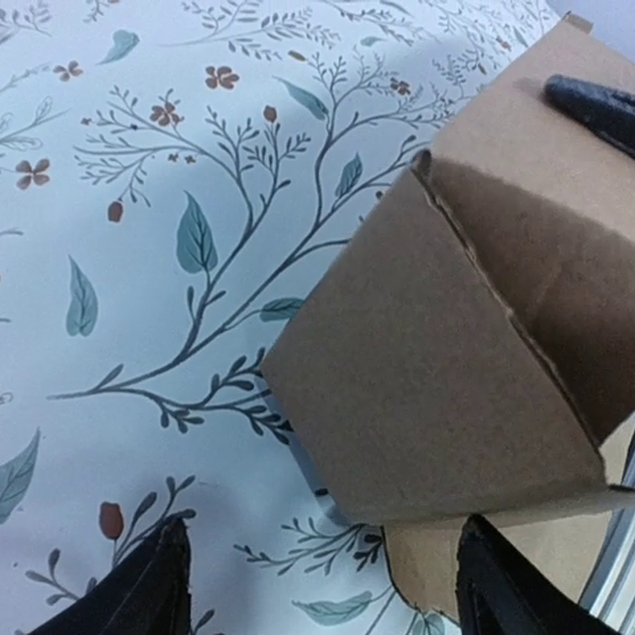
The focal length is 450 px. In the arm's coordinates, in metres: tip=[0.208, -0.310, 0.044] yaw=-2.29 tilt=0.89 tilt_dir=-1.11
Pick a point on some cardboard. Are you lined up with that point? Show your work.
Cardboard: pixel (529, 277)
Where the gripper would land if lowered straight down: (265, 524)
Gap right in the picture ≈ 0.006 m
Gap up in the picture ≈ 0.043 m
Picture right, in the arm's axes = (cos(yaw), sin(yaw)) = (cos(-2.29), sin(-2.29)) = (-0.659, -0.752)
Picture up, in the arm's axes = (-sin(yaw), cos(yaw)) = (0.752, -0.659)
Move = gap right · picture right + gap up · picture up = 0.006 · (-0.659, -0.752) + 0.043 · (0.752, -0.659) = (0.028, -0.033) m
Target = tip + move = (0.208, -0.310) + (0.028, -0.033) = (0.236, -0.343) m
Distance to move = √(0.028² + (-0.033)²) = 0.043 m
Lined up (within 0.02 m)? 0.043 ≥ 0.02, so no
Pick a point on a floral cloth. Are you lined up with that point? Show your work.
Floral cloth: pixel (138, 177)
Where the gripper would land if lowered straight down: (265, 524)
Gap right in the picture ≈ -0.055 m
Gap up in the picture ≈ 0.114 m
Picture right, in the arm's axes = (cos(yaw), sin(yaw)) = (cos(-2.29), sin(-2.29)) = (-0.659, -0.752)
Picture up, in the arm's axes = (-sin(yaw), cos(yaw)) = (0.752, -0.659)
Move = gap right · picture right + gap up · picture up = -0.055 · (-0.659, -0.752) + 0.114 · (0.752, -0.659) = (0.122, -0.034) m
Target = tip + move = (0.208, -0.310) + (0.122, -0.034) = (0.330, -0.344) m
Distance to move = √(0.122² + (-0.034)²) = 0.127 m
Lined up (within 0.02 m)? 0.127 ≥ 0.02, so no
